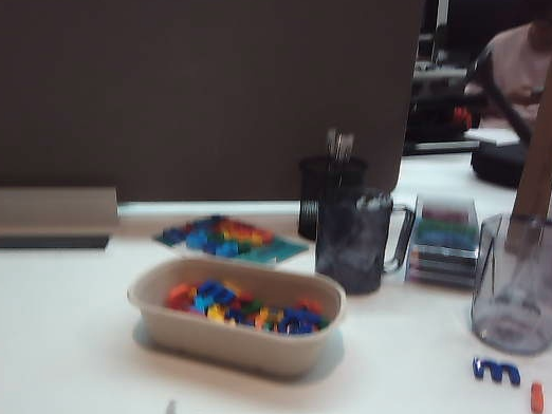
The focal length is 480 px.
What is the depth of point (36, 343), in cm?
43.6
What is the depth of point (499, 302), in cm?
41.3
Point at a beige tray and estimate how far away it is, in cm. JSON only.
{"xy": [243, 346], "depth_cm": 37.9}
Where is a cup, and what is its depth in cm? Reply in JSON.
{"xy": [354, 214], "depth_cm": 48.2}
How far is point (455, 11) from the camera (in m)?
4.091
